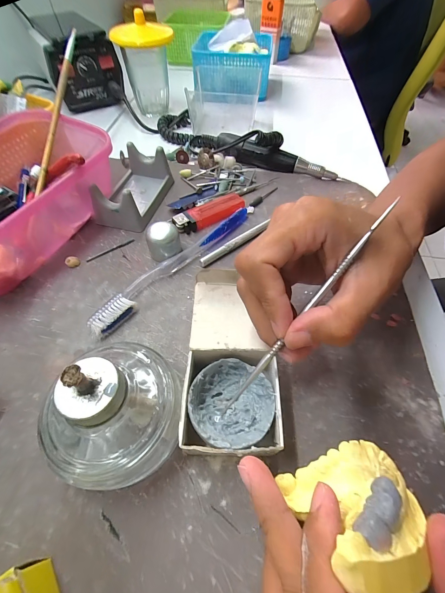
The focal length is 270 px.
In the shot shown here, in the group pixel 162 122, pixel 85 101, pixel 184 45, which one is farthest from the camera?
pixel 184 45

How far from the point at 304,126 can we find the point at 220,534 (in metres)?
0.841

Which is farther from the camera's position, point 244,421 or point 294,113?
point 294,113

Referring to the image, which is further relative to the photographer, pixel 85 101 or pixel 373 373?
pixel 85 101

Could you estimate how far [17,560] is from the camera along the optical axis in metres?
0.139

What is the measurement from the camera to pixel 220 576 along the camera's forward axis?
0.449ft

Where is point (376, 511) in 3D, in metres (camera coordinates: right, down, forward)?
(0.055, 0.077, 0.097)

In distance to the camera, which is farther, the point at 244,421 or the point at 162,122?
the point at 162,122

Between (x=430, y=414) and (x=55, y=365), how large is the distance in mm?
264

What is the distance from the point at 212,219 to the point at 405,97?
1.142 metres

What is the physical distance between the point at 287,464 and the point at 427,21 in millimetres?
1388

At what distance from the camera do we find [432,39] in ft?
2.820

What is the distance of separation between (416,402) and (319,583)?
143mm

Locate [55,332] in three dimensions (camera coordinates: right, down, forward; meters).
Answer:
(-0.132, 0.029, 0.215)

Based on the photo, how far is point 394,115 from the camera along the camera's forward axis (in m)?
1.012

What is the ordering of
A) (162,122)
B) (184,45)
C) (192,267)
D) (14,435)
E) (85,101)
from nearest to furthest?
1. (14,435)
2. (192,267)
3. (162,122)
4. (85,101)
5. (184,45)

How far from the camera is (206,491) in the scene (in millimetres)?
156

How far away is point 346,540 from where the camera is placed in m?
0.091

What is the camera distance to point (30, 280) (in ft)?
0.800

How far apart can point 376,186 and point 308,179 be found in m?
0.940

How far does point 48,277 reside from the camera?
246 mm

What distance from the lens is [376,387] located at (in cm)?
19.2

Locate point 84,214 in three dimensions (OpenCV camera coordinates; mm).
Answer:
(-143, -85, 283)
